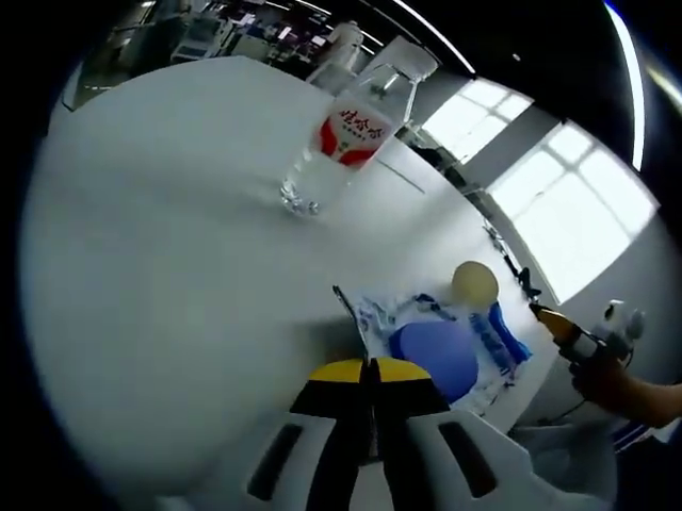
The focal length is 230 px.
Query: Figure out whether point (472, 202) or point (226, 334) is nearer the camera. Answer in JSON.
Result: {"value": "point (226, 334)"}
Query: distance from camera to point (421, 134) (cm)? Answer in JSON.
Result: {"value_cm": 355.6}
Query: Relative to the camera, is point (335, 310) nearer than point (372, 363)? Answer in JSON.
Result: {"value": false}
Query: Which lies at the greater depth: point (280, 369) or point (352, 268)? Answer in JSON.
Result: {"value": "point (352, 268)"}
